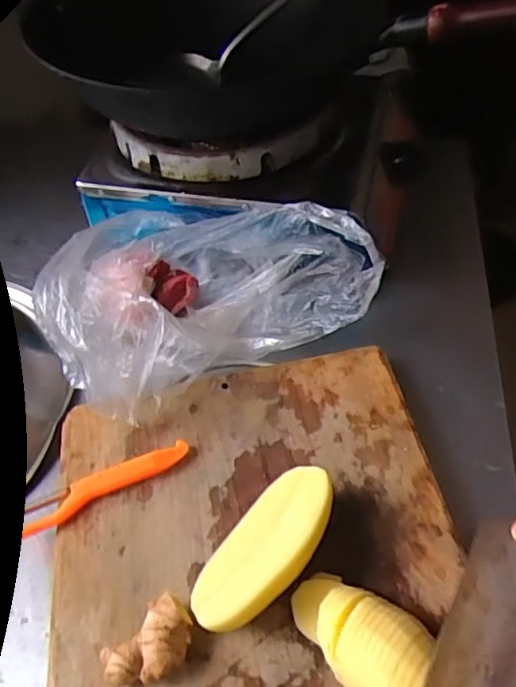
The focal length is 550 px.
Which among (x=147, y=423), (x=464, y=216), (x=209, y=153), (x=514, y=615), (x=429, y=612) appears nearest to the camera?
(x=514, y=615)

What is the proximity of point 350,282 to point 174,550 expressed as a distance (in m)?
0.276

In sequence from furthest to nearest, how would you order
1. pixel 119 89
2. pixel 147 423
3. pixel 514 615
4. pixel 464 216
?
pixel 464 216 > pixel 147 423 > pixel 119 89 > pixel 514 615

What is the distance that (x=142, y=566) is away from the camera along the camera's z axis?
43.2cm

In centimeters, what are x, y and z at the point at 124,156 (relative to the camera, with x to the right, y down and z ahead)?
(-15.5, -21.7, 63.5)

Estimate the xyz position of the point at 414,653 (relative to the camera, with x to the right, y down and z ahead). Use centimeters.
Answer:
(9.8, 19.3, 34.1)

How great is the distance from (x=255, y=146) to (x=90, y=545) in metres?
0.401

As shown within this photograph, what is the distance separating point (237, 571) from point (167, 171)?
1.341 ft

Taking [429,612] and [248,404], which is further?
[248,404]

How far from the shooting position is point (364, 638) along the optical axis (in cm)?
34.4

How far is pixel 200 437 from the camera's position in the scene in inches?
19.54

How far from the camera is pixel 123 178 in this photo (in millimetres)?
624

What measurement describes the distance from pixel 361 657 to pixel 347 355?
0.269 m

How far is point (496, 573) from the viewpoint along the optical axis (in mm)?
317

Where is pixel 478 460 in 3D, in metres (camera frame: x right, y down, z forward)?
(0.197, 0.105, 0.489)

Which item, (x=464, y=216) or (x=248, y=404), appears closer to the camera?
(x=248, y=404)

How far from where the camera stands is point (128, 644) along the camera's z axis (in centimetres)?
37.8

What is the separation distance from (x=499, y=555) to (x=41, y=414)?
0.455 m

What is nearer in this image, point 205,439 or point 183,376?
point 205,439

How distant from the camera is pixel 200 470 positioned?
18.88 inches

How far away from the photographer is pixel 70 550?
44.6cm

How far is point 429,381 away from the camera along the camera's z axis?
1.781 ft

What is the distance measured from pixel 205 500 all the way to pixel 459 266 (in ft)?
1.339
